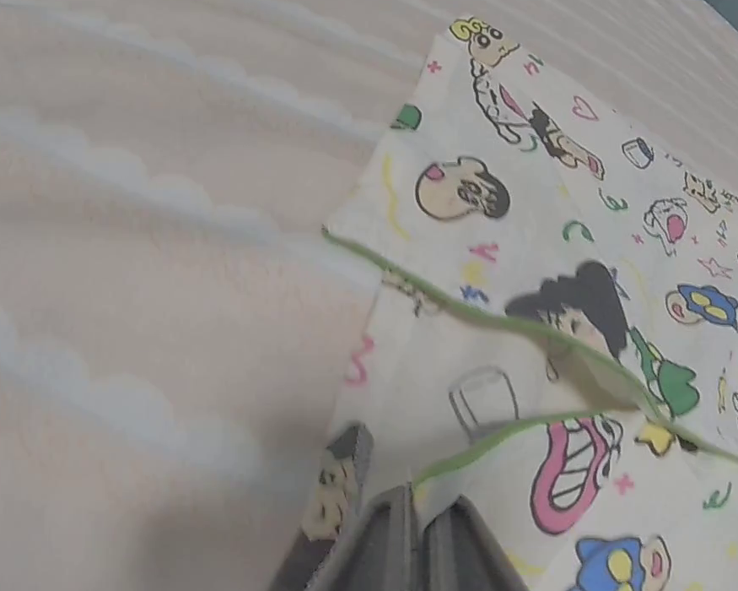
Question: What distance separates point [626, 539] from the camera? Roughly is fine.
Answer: 139 millimetres

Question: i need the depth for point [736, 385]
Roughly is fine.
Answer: 195 millimetres

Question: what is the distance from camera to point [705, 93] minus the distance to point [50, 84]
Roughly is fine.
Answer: 246 millimetres

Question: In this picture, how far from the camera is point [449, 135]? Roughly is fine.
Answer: 209 millimetres

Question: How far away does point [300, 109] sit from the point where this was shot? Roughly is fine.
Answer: 196 millimetres

